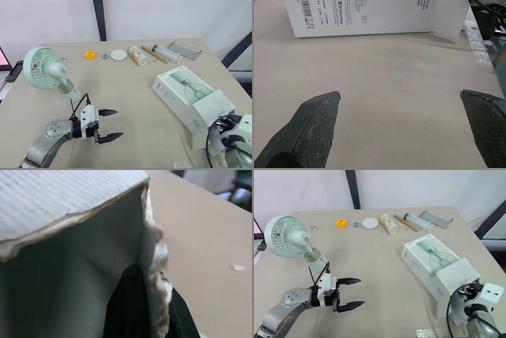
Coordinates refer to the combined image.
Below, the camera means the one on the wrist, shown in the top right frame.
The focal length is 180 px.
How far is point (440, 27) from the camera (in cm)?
34.5
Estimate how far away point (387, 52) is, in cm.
29.7
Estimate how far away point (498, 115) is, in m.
0.069
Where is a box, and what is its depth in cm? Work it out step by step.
Location: (365, 8)
Edge pixels: (286, 5), (467, 9)
Size in the image = √((467 - 286)² + (9 - 5)²) = 181 px
True size ≈ 29.1 cm
Depth = focal length · true size / size in the image = 180 · 29.1 / 181 = 28.9 cm
